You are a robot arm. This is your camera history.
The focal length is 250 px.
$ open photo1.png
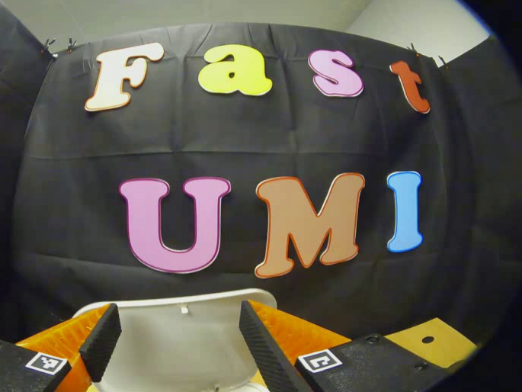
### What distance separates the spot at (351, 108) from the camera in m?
0.673 m

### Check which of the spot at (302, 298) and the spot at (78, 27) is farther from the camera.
The spot at (78, 27)

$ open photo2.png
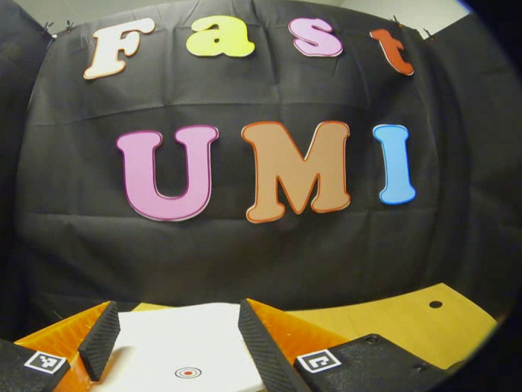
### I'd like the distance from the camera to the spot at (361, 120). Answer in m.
0.678 m

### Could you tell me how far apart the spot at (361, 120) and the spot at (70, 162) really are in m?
0.934 m

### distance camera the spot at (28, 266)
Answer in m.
0.521 m

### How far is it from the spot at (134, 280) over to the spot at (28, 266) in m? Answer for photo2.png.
0.423 m

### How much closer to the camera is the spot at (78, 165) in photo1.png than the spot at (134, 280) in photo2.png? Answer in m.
0.096 m

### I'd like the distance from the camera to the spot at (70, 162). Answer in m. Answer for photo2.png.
0.575 m

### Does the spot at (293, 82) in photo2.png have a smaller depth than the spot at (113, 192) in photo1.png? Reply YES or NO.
NO

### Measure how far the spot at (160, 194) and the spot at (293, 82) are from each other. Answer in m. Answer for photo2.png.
0.547 m

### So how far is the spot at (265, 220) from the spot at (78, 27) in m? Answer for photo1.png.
1.615 m

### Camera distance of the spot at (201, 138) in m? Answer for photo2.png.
0.618 m

